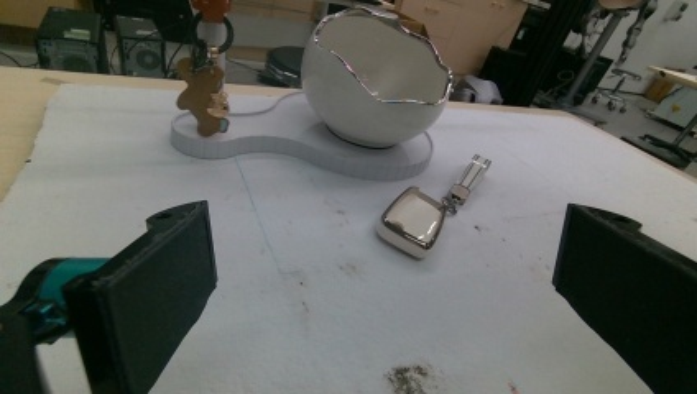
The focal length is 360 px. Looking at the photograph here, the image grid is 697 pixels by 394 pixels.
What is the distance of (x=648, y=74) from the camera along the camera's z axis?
360.9cm

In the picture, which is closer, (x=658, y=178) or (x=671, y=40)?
(x=658, y=178)

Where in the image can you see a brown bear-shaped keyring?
[204, 97]

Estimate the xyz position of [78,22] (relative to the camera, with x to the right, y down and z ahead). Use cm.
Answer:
(-99.8, -64.6, 130.5)

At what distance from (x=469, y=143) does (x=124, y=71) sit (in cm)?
151.1

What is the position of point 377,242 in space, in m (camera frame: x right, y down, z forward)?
(0.020, 0.031, 0.248)

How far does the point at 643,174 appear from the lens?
19.98 inches

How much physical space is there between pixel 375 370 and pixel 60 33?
5.030 ft

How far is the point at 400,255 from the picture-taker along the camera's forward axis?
242 mm

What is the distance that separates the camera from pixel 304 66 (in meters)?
0.305

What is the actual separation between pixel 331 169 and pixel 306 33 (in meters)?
1.916

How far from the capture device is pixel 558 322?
22.5 centimetres

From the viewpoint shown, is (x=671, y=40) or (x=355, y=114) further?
(x=671, y=40)

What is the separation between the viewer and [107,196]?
0.221 m

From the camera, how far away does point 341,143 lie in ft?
1.062

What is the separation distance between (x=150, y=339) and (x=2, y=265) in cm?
16.8

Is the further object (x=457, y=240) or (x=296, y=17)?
(x=296, y=17)

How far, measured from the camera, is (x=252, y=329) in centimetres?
17.2
